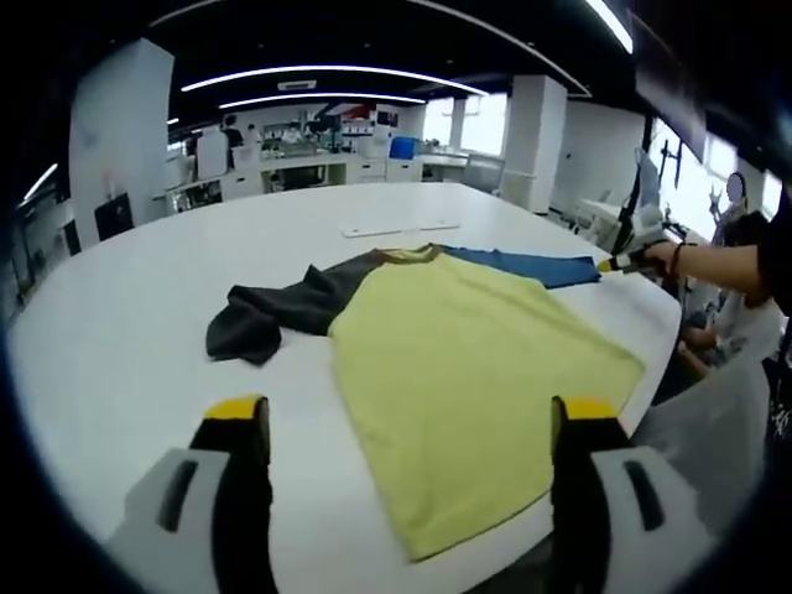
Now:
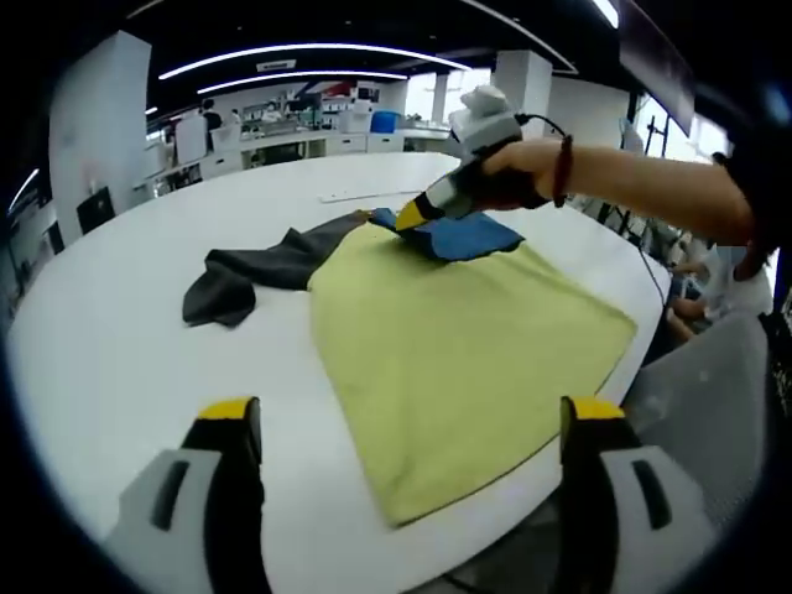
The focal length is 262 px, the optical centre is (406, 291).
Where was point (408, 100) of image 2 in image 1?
[427, 125]
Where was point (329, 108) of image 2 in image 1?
[349, 130]
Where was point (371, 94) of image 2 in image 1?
[390, 118]
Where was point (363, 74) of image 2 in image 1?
[382, 98]
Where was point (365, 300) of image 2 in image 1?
[386, 345]
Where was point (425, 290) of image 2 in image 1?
[443, 337]
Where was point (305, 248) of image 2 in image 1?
[325, 288]
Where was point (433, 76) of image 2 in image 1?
[451, 100]
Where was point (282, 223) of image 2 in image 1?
[303, 258]
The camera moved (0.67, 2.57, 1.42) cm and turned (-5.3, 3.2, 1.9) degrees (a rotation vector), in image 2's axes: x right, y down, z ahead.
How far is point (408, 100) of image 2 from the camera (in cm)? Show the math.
Match in image 1: (427, 125)
Lens distortion: too large to triangulate
Depth by eye ≈ 558.0 cm
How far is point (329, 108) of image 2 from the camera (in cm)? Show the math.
Match in image 1: (349, 130)
Lens distortion: too large to triangulate
Depth by eye ≈ 477.0 cm
